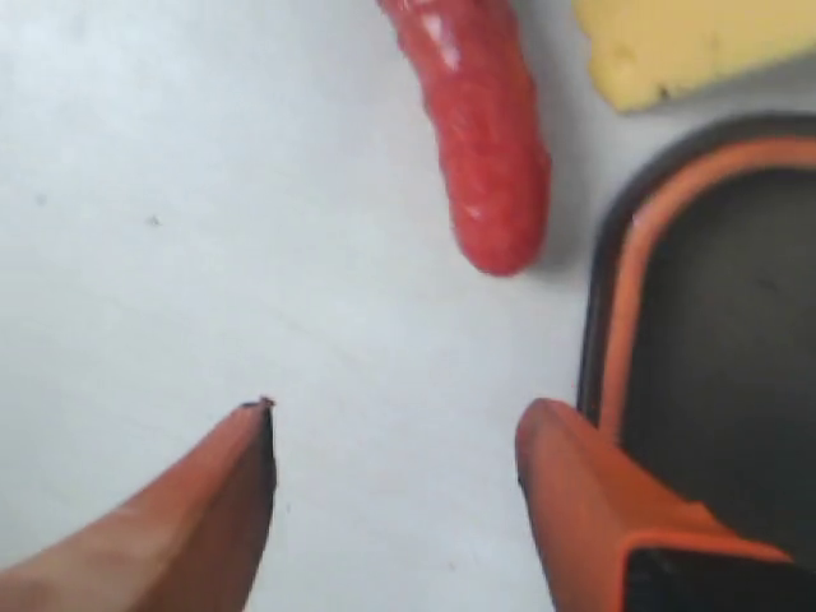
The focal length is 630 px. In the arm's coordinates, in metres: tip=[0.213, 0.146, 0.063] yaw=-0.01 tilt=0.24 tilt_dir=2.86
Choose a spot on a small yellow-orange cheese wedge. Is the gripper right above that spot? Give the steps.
Small yellow-orange cheese wedge: at (676, 45)
Going straight down, the gripper lands at: (457, 311)
Offset right in the picture ≈ 0.050 m
Offset up in the picture ≈ 0.076 m
Picture right, in the arm's axes = (cos(yaw), sin(yaw)) = (cos(-0.01), sin(-0.01)) = (1.000, -0.010)
Picture up, in the arm's axes = (-sin(yaw), cos(yaw)) = (0.010, 1.000)
Move = offset right · picture right + offset up · picture up = 0.050 · (1.000, -0.010) + 0.076 · (0.010, 1.000) = (0.051, 0.075) m
New position = tip + move = (0.213, 0.146) + (0.051, 0.075) = (0.264, 0.221) m
Length of the move = √(0.051² + 0.075²) = 0.091 m
Lined up (within 0.02 m)? 0.091 ≥ 0.02, so no
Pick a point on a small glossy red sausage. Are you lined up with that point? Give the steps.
Small glossy red sausage: at (480, 142)
Going straight down, the gripper lands at: (457, 311)
Offset right in the picture ≈ 0.006 m
Offset up in the picture ≈ 0.053 m
Picture right, in the arm's axes = (cos(yaw), sin(yaw)) = (cos(-0.01), sin(-0.01)) = (1.000, -0.010)
Picture up, in the arm's axes = (-sin(yaw), cos(yaw)) = (0.010, 1.000)
Move = offset right · picture right + offset up · picture up = 0.006 · (1.000, -0.010) + 0.053 · (0.010, 1.000) = (0.007, 0.053) m
New position = tip + move = (0.213, 0.146) + (0.007, 0.053) = (0.220, 0.199) m
Length of the move = √(0.007² + 0.053²) = 0.053 m
Lined up (within 0.02 m)? 0.053 ≥ 0.02, so no
